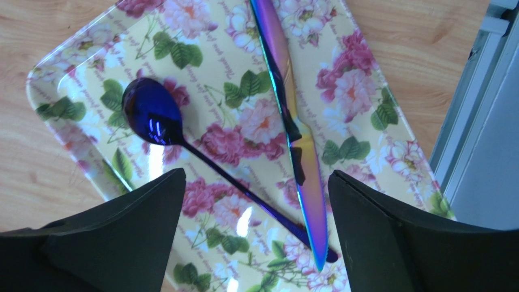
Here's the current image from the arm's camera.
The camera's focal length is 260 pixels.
In screen terms, is the iridescent knife at (299, 146) up or down from the cream floral tray at (359, 91)?
down
right or left: where does the cream floral tray at (359, 91) have to go to get to the dark iridescent spoon at (152, 115)?
left
From the camera's view, to reach the iridescent knife at (299, 146), which way must the dark iridescent spoon at (152, 115) travel horizontally?
right
